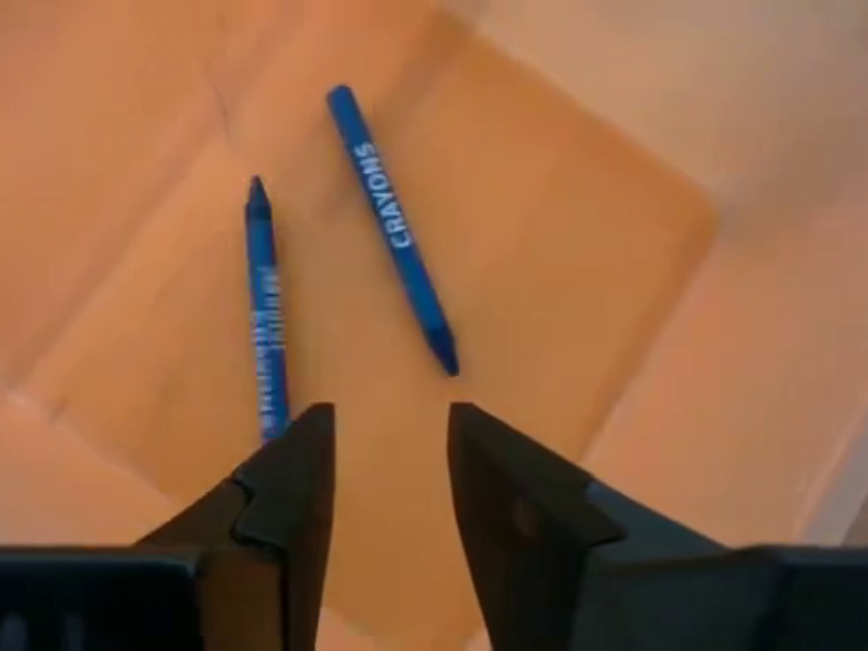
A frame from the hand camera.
Before grasping the orange bin located at (615, 216), does the gripper need to go left?
Answer:
no
In the end effector frame, what up/down move lines me up with the orange bin located at (615, 216), in inches?
Answer:
1.1 inches up relative to the gripper axis.
